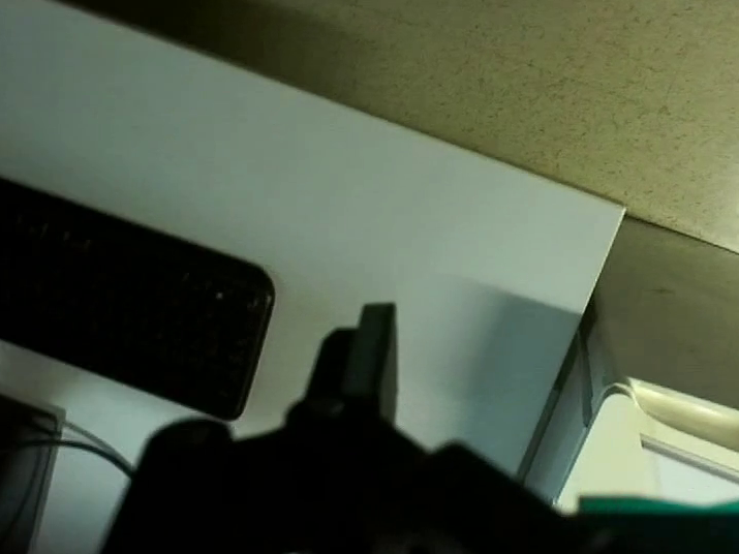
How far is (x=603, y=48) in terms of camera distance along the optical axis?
152.3 cm

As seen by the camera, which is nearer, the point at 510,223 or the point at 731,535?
the point at 731,535

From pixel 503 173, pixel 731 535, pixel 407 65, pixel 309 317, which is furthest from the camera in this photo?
pixel 407 65

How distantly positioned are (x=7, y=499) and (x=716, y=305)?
92.6 cm

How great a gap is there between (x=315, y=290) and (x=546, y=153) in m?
0.936

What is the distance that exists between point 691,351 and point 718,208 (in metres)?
0.928

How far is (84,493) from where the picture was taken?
992 mm

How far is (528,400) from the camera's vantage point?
81.0 centimetres

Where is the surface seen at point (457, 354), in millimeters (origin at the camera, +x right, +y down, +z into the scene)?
(96, 83, 816)

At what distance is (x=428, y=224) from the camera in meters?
0.788

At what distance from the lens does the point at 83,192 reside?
2.917 ft

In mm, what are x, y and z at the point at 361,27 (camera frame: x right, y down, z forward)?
(-16, -545, 1652)

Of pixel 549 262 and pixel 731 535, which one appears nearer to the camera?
pixel 731 535

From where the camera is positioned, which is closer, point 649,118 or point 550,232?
point 550,232

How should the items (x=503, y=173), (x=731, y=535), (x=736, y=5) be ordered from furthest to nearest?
(x=736, y=5) > (x=503, y=173) > (x=731, y=535)

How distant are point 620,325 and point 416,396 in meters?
0.236

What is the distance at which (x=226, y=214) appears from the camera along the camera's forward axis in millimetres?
847

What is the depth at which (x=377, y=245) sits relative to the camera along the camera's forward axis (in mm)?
808

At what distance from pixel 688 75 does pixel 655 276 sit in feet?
2.089

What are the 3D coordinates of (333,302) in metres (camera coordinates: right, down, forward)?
(-0.038, 0.027, 0.839)

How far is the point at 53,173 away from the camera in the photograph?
0.893m

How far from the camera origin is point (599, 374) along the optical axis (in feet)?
2.182

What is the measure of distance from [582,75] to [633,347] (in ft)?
3.249
